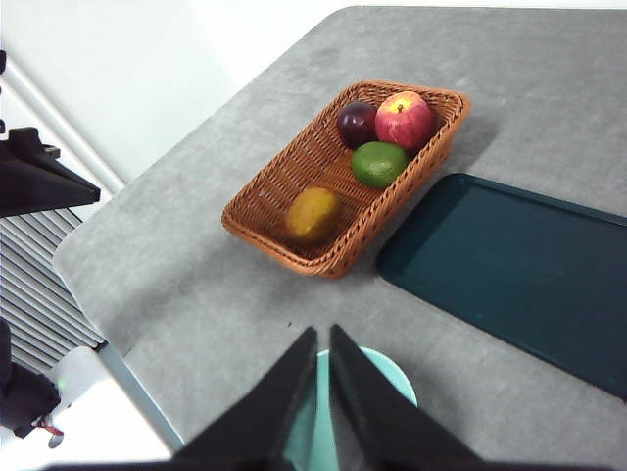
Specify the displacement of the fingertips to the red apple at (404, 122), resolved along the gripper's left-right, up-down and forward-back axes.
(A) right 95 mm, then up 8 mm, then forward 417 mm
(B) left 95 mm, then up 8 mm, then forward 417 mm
A
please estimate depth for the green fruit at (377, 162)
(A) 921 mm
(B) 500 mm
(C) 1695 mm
B
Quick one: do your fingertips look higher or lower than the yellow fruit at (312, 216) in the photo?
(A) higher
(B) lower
B
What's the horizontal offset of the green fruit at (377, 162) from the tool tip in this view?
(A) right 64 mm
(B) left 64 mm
A
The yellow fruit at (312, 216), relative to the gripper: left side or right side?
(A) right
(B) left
B
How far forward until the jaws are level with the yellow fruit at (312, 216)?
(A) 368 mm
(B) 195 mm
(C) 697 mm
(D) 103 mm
A
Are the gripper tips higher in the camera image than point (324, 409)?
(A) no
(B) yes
B
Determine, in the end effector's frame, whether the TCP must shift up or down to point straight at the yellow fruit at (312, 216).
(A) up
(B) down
B
